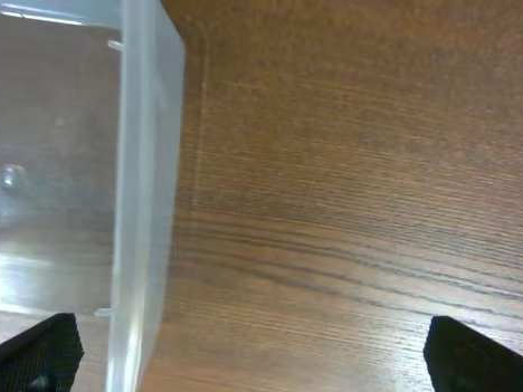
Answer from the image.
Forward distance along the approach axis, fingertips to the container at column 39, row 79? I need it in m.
Around 0.121 metres.
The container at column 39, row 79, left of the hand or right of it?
Left.
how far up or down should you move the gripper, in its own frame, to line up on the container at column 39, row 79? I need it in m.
0.050 metres up.
